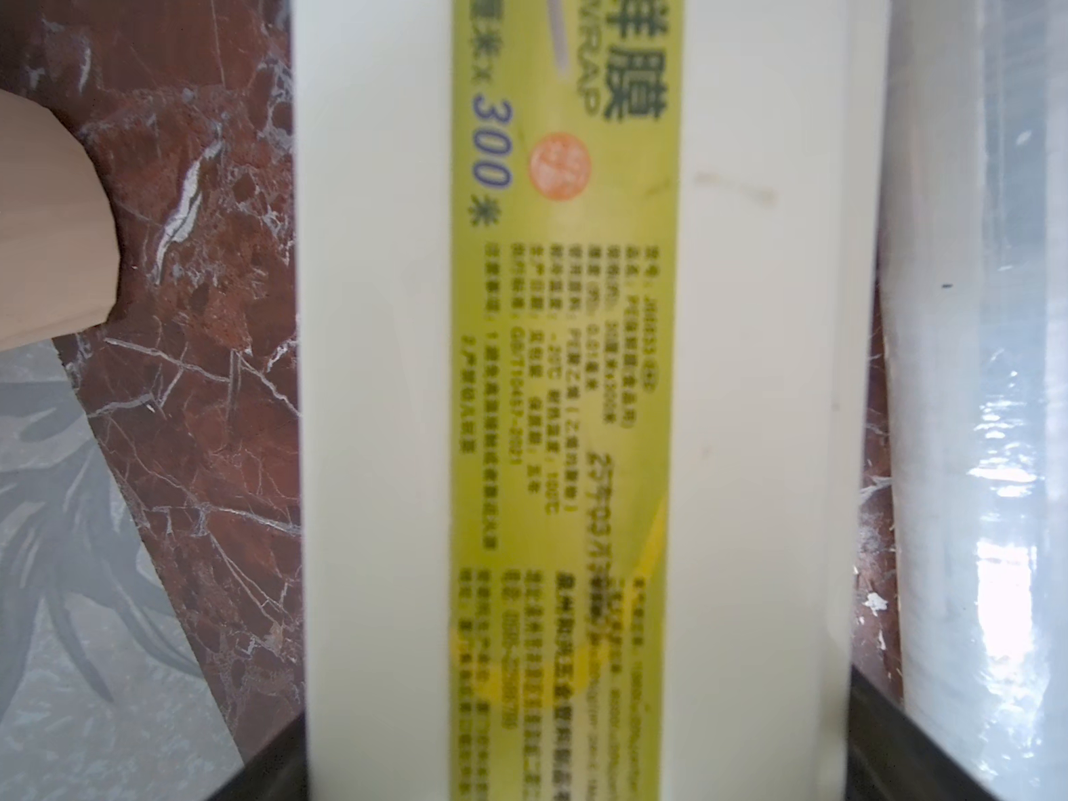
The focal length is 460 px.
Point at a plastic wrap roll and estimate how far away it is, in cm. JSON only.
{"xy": [1005, 171], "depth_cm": 13.5}
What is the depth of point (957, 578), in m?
0.166
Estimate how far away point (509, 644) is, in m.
0.069
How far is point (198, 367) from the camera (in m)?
0.348
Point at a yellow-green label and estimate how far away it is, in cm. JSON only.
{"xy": [567, 97], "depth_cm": 6.3}
